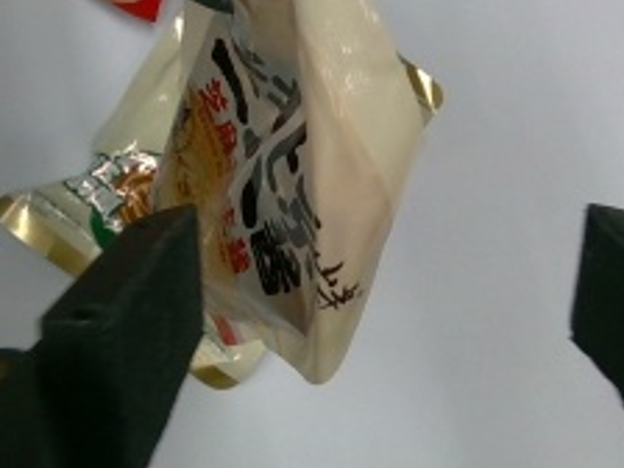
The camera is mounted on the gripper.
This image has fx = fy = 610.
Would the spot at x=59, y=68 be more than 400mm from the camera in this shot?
No
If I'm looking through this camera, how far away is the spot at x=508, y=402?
288mm
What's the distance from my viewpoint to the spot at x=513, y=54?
338mm
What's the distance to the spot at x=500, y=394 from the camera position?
288mm
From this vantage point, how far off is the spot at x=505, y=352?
294mm
